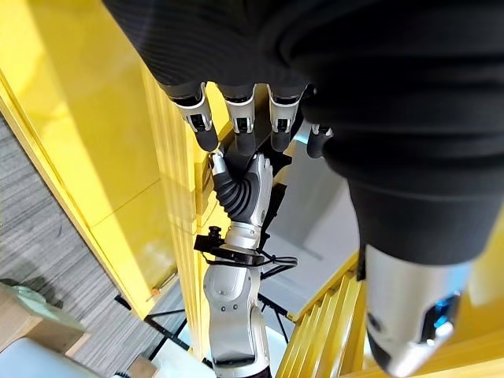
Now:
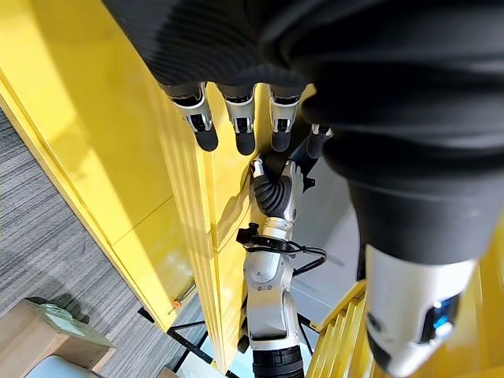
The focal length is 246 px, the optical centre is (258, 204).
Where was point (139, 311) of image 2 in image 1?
[116, 298]
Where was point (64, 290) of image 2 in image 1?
[37, 273]
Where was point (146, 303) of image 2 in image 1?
[123, 289]
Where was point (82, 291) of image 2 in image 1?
[56, 275]
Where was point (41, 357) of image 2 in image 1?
[13, 339]
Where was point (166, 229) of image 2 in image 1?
[148, 216]
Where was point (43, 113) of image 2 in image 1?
[25, 88]
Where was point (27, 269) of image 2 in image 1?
[0, 250]
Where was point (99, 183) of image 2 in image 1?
[80, 164]
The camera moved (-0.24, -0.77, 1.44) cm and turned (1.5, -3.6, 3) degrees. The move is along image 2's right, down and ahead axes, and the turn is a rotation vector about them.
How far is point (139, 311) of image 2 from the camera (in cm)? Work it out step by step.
Match in image 1: (116, 298)
Lens distortion: small
Corrected for the turn = (116, 298) rotated by (-1.5, 3.6, -3) degrees = (140, 309)
Parallax in y = 309 − 311 = -2 px, too small to triangulate
Depth ≈ 154.7 cm
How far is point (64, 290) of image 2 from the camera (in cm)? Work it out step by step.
Match in image 1: (37, 273)
Lens distortion: small
Corrected for the turn = (37, 273) rotated by (-1.5, 3.6, -3) degrees = (66, 287)
Parallax in y = 287 − 290 = -3 px, too small to triangulate
Depth ≈ 98.7 cm
